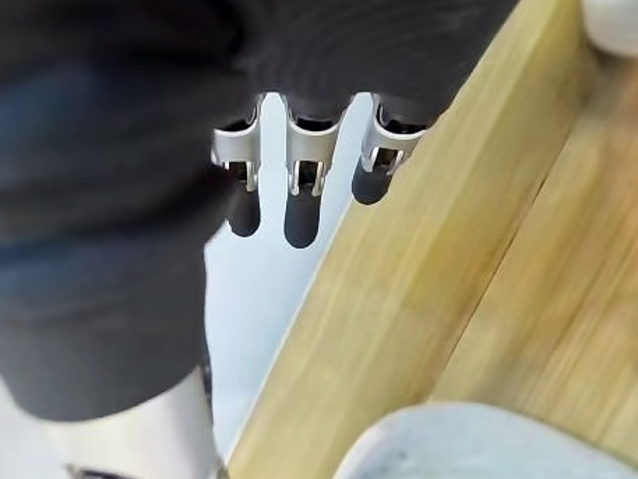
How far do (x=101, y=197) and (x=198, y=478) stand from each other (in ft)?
0.156

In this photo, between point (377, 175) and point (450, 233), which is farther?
point (450, 233)

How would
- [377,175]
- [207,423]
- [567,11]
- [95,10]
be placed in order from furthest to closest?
1. [567,11]
2. [377,175]
3. [207,423]
4. [95,10]

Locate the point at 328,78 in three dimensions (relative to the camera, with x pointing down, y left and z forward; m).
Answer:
(-0.027, -0.001, 0.072)

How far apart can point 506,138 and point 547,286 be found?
2.59 inches

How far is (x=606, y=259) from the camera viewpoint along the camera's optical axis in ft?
0.504

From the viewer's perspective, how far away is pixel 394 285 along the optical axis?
0.640 feet

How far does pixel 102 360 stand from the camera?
0.049m

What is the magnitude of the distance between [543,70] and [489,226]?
0.068 meters

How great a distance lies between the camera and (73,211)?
1.70 inches

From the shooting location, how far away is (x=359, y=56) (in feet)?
0.222

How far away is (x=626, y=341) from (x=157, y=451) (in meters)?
0.142

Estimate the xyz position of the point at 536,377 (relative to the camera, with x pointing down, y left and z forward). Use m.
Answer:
(0.049, -0.076, 0.157)

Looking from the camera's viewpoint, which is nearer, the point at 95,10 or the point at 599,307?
the point at 95,10

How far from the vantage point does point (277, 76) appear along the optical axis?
69 millimetres

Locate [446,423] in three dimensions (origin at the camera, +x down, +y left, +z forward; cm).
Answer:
(6.2, -4.2, 14.6)

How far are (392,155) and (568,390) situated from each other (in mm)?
97

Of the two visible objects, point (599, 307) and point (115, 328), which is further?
point (599, 307)

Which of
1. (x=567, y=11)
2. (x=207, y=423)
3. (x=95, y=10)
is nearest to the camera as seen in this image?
(x=95, y=10)

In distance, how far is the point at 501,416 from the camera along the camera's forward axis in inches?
5.86

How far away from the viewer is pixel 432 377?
20.1 centimetres

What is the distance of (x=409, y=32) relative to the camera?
6.4 centimetres

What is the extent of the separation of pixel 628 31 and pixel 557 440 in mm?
140
